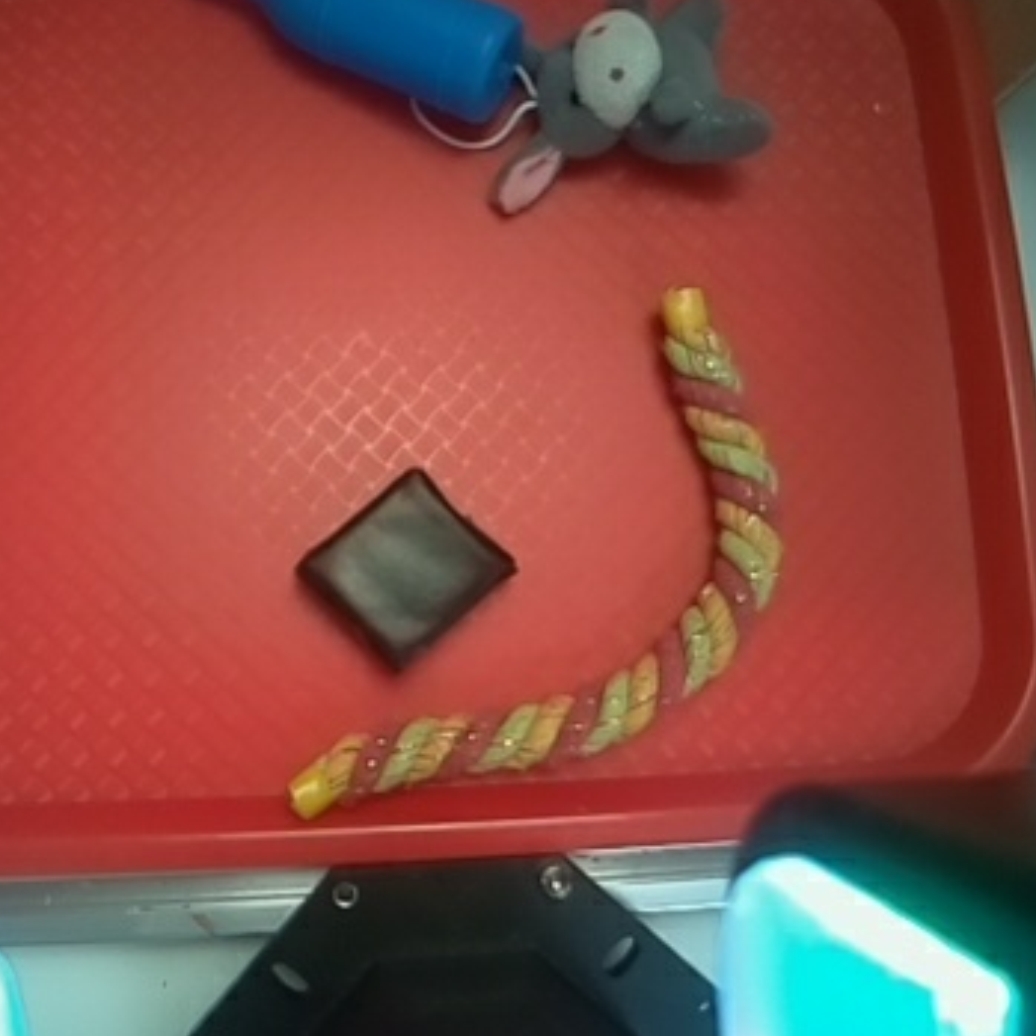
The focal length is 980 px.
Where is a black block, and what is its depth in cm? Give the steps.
Location: (408, 568)
Endpoints: (349, 618), (462, 518)
Apparent span = sqrt((462 - 349)^2 + (618 - 518)^2) = 151 px
Actual span: about 4.1 cm
Distance from the camera = focal length * actual span / apparent span = 980 * 4.1 / 151 = 26.6 cm
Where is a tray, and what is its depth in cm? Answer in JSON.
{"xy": [72, 310], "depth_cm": 28.9}
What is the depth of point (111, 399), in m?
0.29
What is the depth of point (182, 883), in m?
0.28
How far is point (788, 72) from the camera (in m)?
0.30
